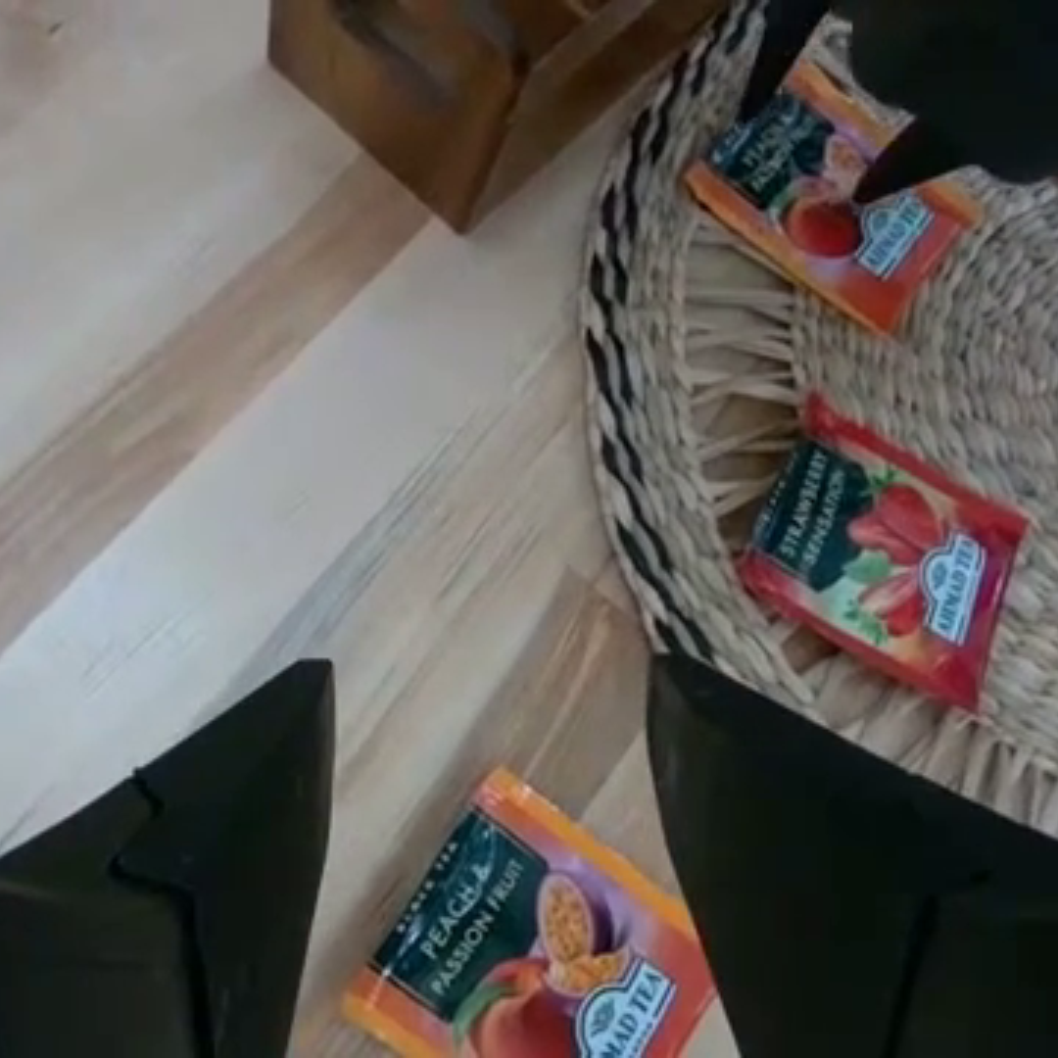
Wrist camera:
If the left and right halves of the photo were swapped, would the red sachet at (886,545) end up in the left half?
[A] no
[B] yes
[B] yes
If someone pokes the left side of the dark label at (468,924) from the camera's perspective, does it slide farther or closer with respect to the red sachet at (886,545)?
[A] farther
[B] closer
[B] closer
